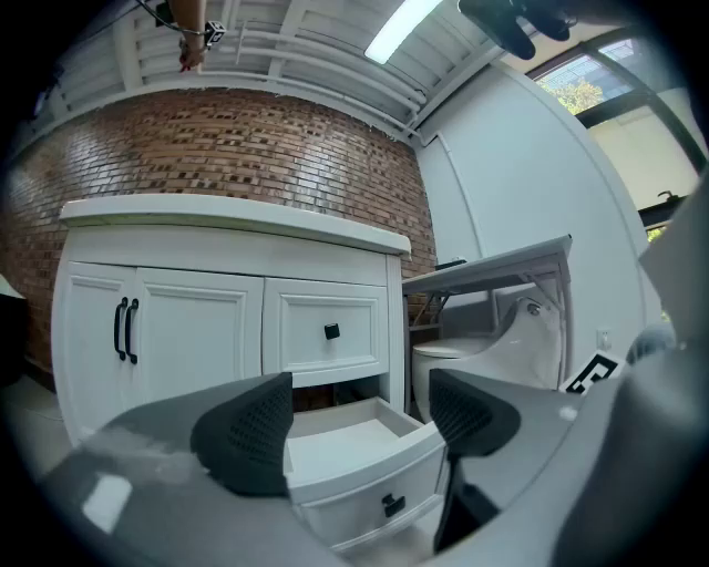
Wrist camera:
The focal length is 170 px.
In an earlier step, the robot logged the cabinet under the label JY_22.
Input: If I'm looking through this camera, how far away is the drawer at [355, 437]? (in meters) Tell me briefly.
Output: 0.30 m or so.
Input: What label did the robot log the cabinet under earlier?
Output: JY_22
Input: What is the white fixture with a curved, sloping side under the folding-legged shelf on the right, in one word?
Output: Toilet
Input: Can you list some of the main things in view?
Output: In view are a white cabinet with doors and drawers, a toilet, a brick wall, a window, a ceiling light and two dark gripper fingers.
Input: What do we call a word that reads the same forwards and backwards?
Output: A word that reads the same in both directions is called a palindrome.
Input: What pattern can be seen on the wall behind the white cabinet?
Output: The wall has rows of reddish-brown bricks with lighter and darker ones mixed in.
